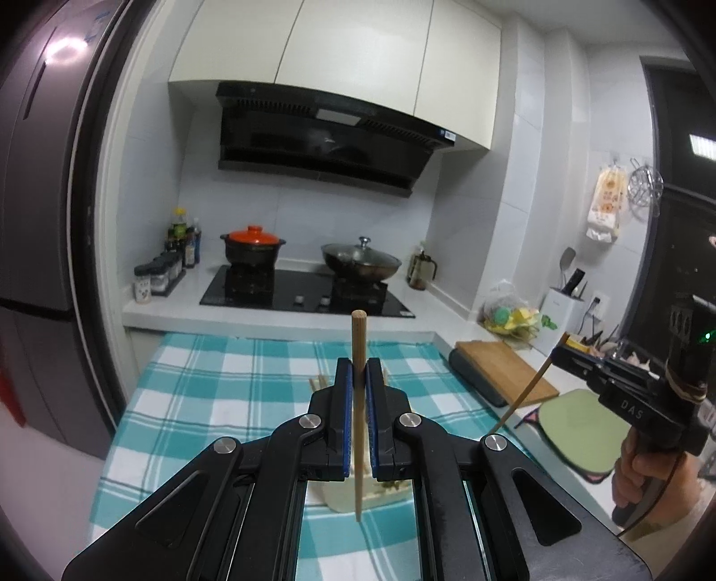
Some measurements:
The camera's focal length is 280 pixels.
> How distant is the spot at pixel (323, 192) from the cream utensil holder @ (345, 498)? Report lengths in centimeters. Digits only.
118.5
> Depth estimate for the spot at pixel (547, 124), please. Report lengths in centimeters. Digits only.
80.3
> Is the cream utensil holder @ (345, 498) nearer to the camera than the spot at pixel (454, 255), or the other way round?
cream utensil holder @ (345, 498)
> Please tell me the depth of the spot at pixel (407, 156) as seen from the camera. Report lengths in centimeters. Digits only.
106.5
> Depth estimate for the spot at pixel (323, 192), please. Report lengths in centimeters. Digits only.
121.1
